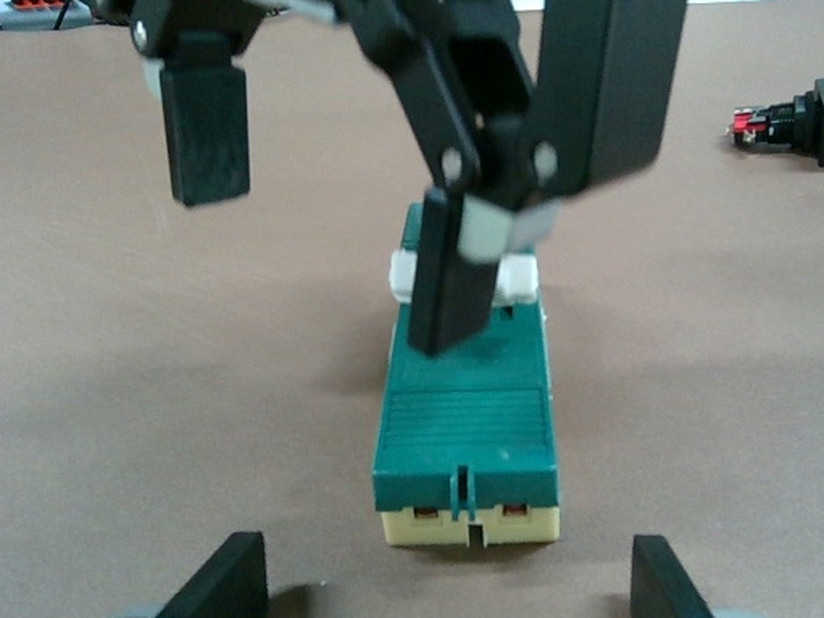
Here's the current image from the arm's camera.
[request] Homework: in the wrist camera image, how far above or below the gripper axis is the white lever seen at [521, 276] (centimetres)?
[reply] 7.7 centimeters up.
[request] How far should the end effector advance along its axis to be level with the white lever seen at [521, 276] (centimetres)?
[reply] 1.7 centimeters.
[request] If I wanted my jaws lined up with the white lever seen at [521, 276], how far would I slide sideways (centimetres)?
[reply] 2.0 centimeters to the right.
